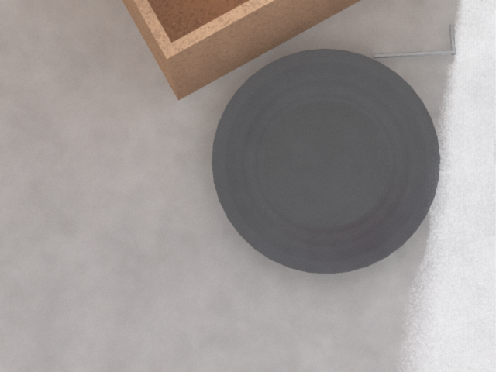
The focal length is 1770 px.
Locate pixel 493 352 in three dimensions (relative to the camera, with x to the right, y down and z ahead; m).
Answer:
(0.214, 0.145, 1.549)

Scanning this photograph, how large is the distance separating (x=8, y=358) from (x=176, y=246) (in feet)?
0.581

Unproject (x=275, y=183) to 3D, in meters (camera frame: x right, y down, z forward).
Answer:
(0.024, -0.002, 1.570)

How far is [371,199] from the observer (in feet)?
5.139

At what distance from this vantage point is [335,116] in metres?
1.578

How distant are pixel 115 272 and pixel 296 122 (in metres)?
0.208

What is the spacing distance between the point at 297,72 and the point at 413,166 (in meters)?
0.132

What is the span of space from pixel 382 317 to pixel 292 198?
5.18 inches

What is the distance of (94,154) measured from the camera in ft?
5.186

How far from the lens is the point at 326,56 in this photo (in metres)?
1.570

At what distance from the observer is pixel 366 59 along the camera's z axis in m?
1.567

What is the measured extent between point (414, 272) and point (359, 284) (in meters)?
0.049

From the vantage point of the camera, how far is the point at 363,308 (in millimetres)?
1556

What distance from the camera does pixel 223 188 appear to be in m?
1.554

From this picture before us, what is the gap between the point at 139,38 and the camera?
1.596 metres

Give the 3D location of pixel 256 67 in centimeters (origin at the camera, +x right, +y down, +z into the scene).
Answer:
(0.8, -10.6, 159.0)

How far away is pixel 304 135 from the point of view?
1.576m

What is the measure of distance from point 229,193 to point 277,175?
0.049 m
